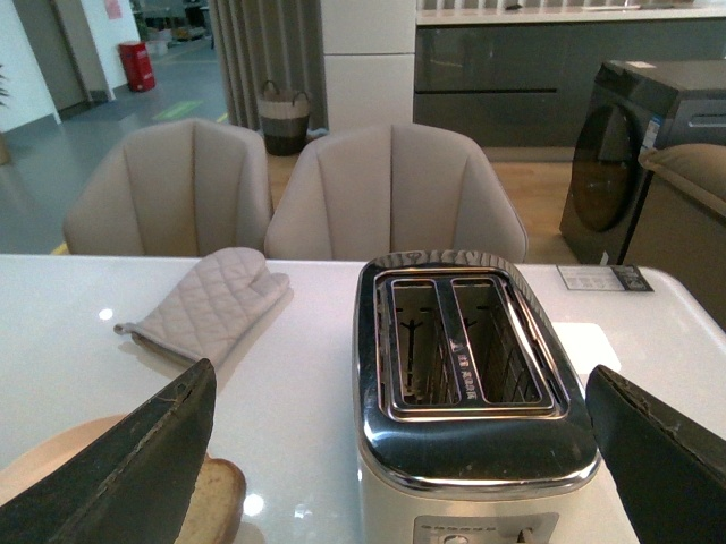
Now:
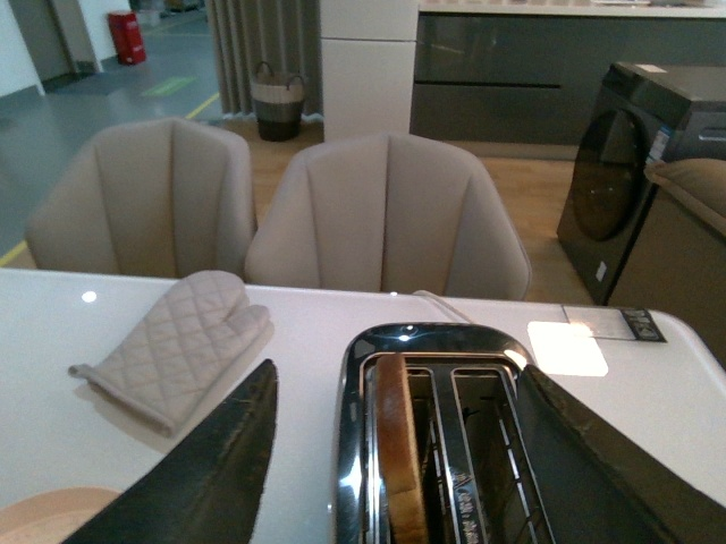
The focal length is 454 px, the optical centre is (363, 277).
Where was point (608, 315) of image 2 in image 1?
[600, 272]
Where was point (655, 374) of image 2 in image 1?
[643, 318]
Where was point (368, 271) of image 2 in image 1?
[377, 248]
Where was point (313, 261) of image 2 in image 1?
[326, 239]
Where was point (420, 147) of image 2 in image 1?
[420, 133]
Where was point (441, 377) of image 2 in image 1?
[443, 285]
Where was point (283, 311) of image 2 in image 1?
[301, 279]
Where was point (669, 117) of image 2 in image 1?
[659, 107]
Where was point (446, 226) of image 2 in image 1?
[447, 204]
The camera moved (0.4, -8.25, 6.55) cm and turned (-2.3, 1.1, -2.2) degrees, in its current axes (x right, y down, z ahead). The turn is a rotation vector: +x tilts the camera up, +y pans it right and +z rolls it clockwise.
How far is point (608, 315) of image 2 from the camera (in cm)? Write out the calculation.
Same point in image 1: (600, 272)
Lens distortion: small
Corrected for the turn = (600, 272) rotated by (2.3, -1.1, 2.2) degrees = (590, 263)
Disparity in y = 263 - 315 = -52 px
Pixels from centre = 263 - 277 = -14 px
Depth = (focal length × move down - pixels from centre × move ahead) / disparity = (454 × (-8.25) - (-14) × 6.55) / (-52) = (-3745.5 - (-91.7)) / (-52) = -3653.8 / (-52) = 70.3 cm
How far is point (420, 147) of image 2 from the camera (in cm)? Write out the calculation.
Same point in image 1: (420, 133)
Lens distortion: small
Corrected for the turn = (420, 133) rotated by (2.3, -1.1, 2.2) degrees = (418, 115)
Disparity in y = 115 - 147 = -32 px
Pixels from centre = 115 - 277 = -162 px
Depth = (focal length × move down - pixels from centre × move ahead) / disparity = (454 × (-8.25) - (-162) × 6.55) / (-32) = (-3745.5 - (-1061.1)) / (-32) = -2684.4 / (-32) = 83.9 cm
